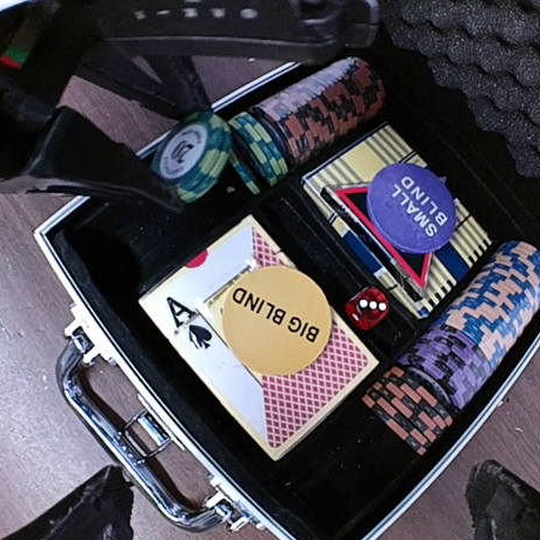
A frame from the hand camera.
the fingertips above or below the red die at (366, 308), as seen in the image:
below
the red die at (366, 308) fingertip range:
10.8 cm
